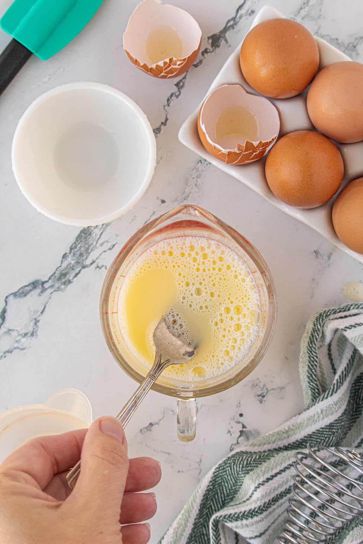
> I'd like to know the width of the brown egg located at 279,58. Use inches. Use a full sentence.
Measured across, the brown egg located at 279,58 comes to 1.6 inches.
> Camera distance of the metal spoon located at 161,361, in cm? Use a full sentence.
The metal spoon located at 161,361 lies at roughly 34.4 centimeters from the camera.
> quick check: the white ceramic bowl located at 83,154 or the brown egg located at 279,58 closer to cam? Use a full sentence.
Of the white ceramic bowl located at 83,154 and the brown egg located at 279,58, nearest the camera position is the brown egg.
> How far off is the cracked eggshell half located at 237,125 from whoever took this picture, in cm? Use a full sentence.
The cracked eggshell half located at 237,125 appears at a camera distance of 37.7 centimeters.
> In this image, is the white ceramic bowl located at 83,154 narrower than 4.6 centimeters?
No.
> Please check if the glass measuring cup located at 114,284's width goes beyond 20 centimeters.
No.
